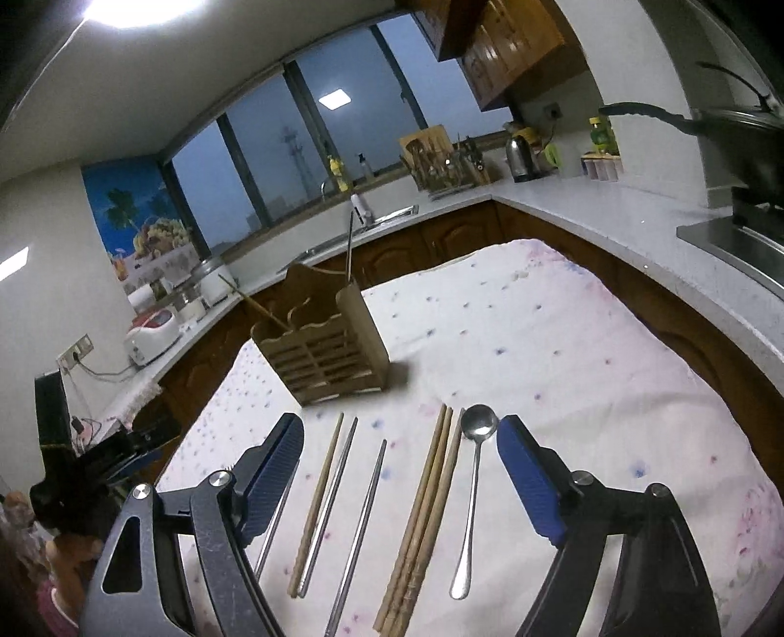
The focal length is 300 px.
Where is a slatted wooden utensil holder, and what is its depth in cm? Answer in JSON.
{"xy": [329, 351], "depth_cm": 35.3}
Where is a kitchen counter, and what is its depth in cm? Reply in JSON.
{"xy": [613, 216], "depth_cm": 43.1}
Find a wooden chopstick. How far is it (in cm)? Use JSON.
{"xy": [319, 500], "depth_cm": 25.1}
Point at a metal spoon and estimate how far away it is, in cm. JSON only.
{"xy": [473, 490], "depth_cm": 20.8}
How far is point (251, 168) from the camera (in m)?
1.759
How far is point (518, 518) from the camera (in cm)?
17.1
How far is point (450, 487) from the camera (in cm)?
21.9
